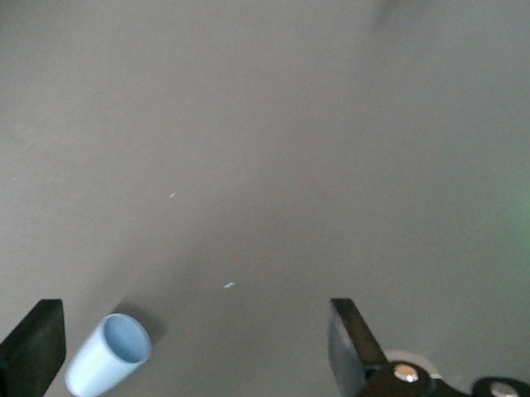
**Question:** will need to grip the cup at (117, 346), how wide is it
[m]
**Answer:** I'd estimate 0.071 m.

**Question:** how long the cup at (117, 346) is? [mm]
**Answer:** Around 128 mm, longest side.

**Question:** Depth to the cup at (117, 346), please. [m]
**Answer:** It's roughly 0.622 m from the lens.

